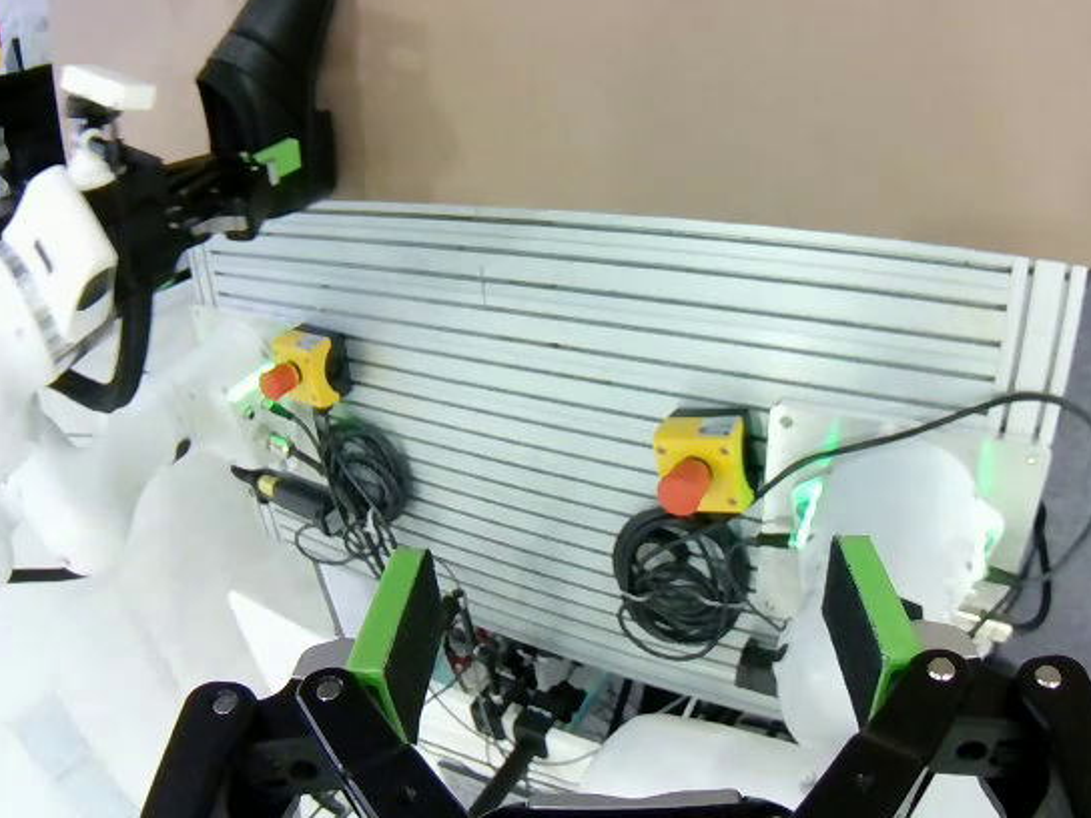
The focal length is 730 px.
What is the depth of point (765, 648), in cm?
70.7
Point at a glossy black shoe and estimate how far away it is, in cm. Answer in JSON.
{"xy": [257, 77], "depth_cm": 43.8}
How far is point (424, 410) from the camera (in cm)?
81.2
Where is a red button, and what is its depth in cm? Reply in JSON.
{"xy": [686, 486], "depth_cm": 56.9}
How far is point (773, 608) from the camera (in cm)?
68.0
